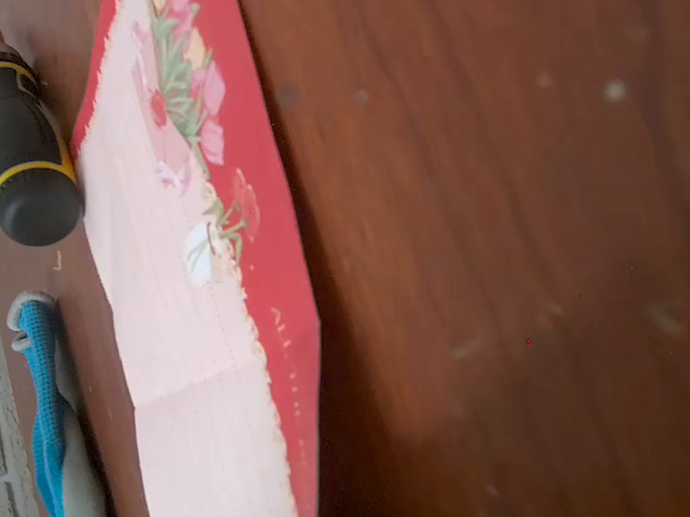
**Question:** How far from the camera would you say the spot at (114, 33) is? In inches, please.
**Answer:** 5.3 in

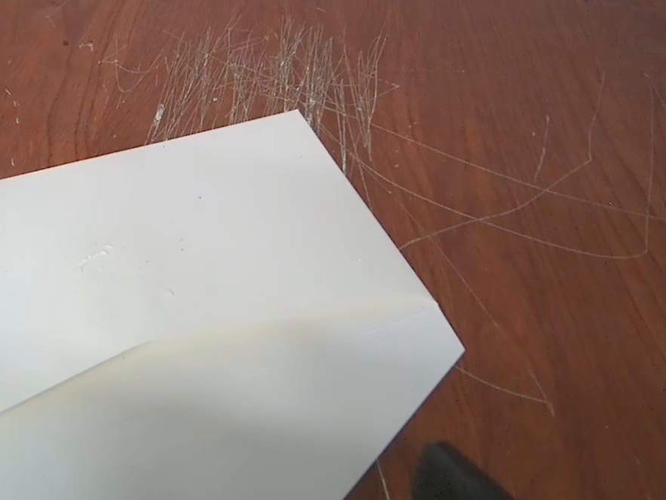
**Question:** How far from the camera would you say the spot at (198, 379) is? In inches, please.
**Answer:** 6.8 in

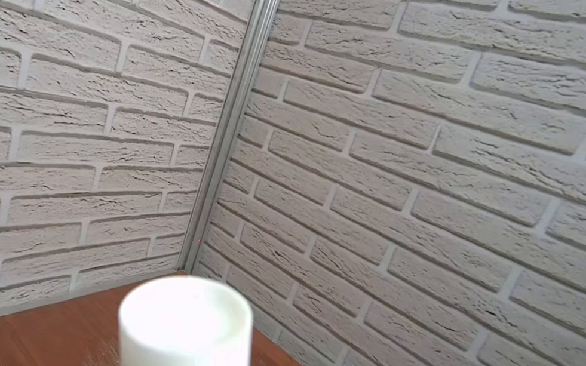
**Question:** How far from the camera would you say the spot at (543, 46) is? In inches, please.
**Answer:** 23.9 in

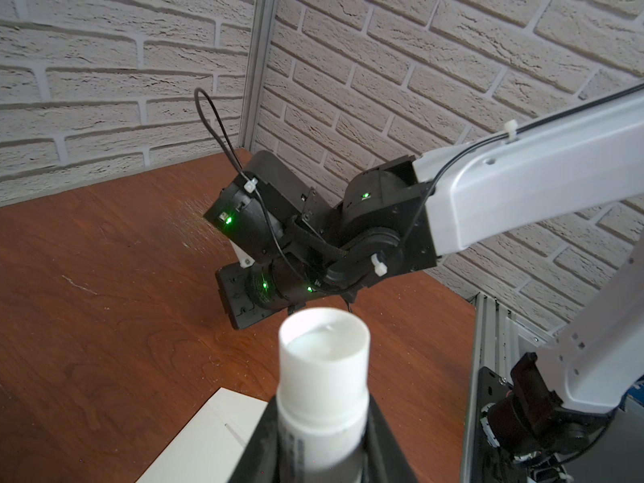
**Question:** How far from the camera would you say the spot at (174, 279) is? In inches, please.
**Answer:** 15.8 in

